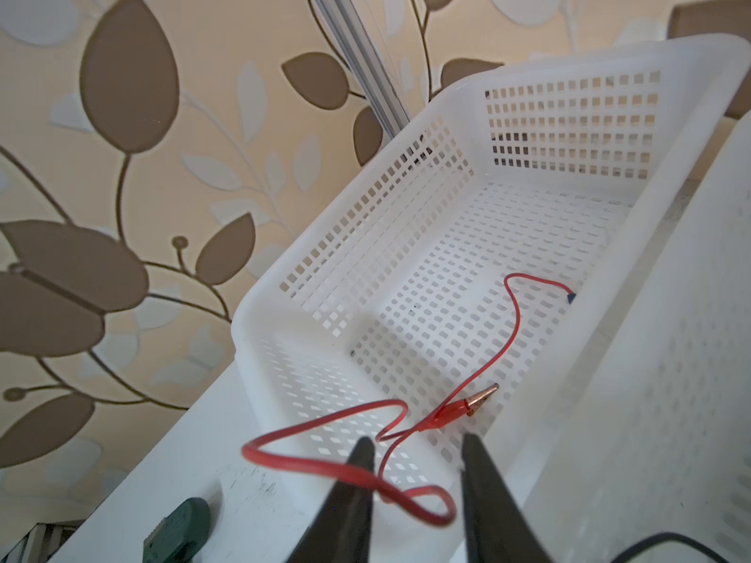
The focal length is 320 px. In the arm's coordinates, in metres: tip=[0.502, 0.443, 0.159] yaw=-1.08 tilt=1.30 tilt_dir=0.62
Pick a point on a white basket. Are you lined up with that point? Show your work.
White basket: pixel (708, 440)
Going straight down, the gripper lands at: (517, 531)
Offset right in the picture ≈ 0.107 m
Offset up in the picture ≈ 0.026 m
Picture right, in the arm's axes = (cos(yaw), sin(yaw)) = (cos(-1.08), sin(-1.08)) = (0.471, -0.882)
Picture up, in the arm's axes = (-sin(yaw), cos(yaw)) = (0.882, 0.471)
Move = offset right · picture right + offset up · picture up = 0.107 · (0.471, -0.882) + 0.026 · (0.882, 0.471) = (0.073, -0.082) m
Target = tip + move = (0.502, 0.443) + (0.073, -0.082) = (0.575, 0.361) m
Distance to move = √(0.073² + (-0.082)²) = 0.110 m
Lined up (within 0.02 m)? 0.110 ≥ 0.02, so no
